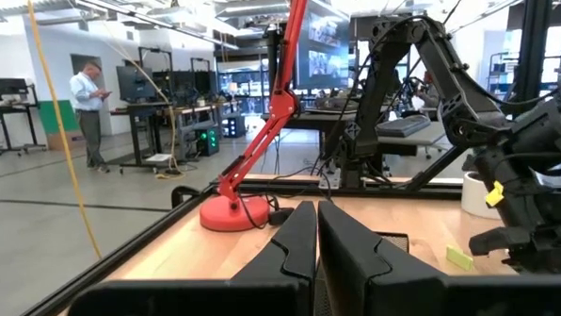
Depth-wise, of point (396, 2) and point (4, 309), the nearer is point (4, 309).
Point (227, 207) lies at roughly 2.0ft from the camera.
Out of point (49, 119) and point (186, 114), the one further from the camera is point (49, 119).
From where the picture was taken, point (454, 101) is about 1.5ft away.
